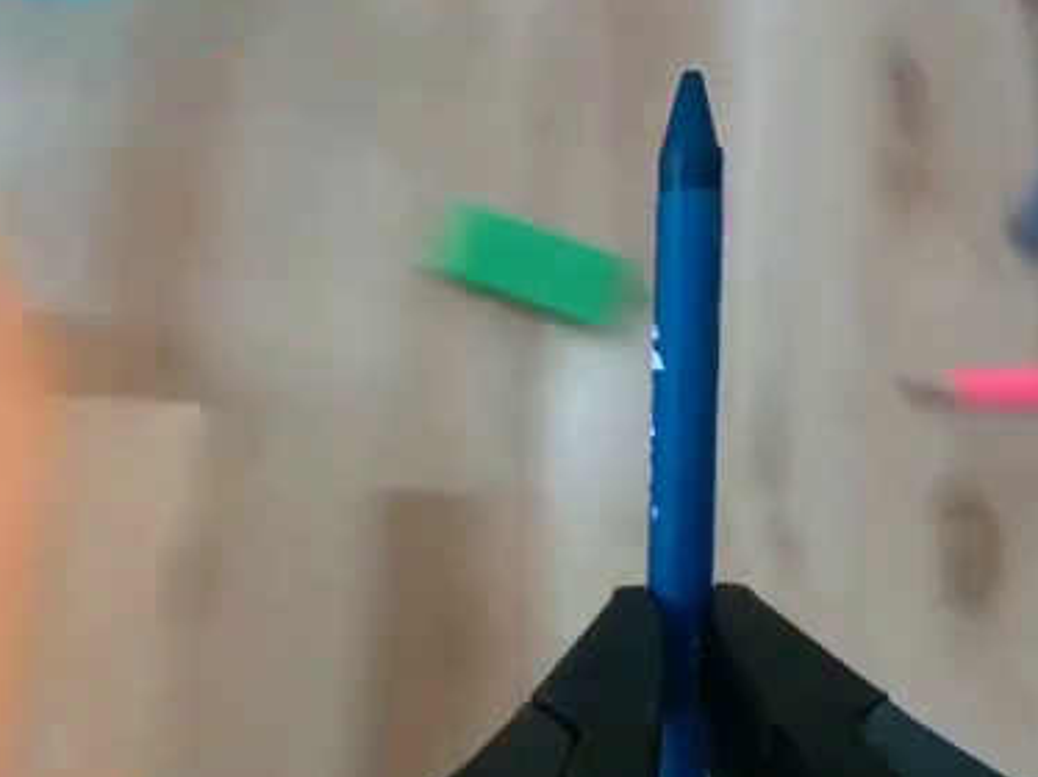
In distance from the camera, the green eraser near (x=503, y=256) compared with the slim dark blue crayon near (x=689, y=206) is farther.
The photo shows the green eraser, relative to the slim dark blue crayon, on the left.
